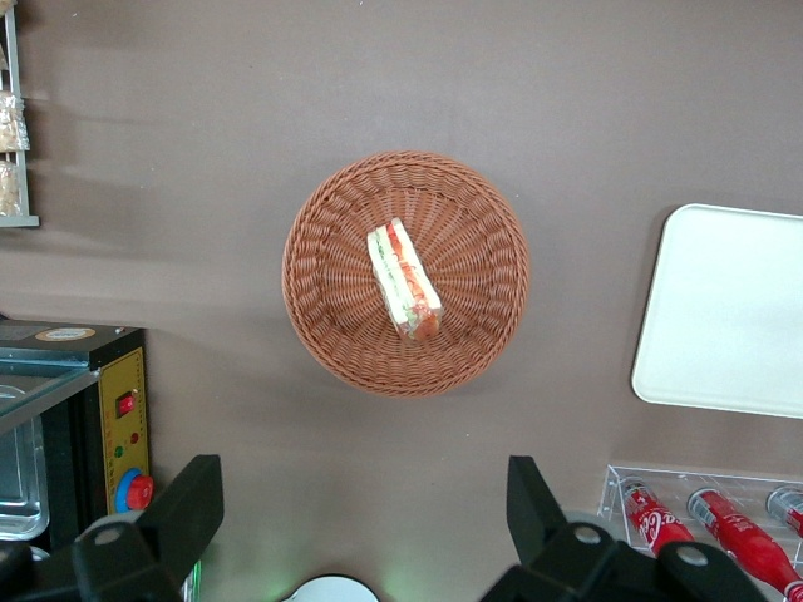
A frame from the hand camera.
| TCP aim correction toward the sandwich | 1 cm right / 2 cm up |
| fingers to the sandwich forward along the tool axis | 38 cm |
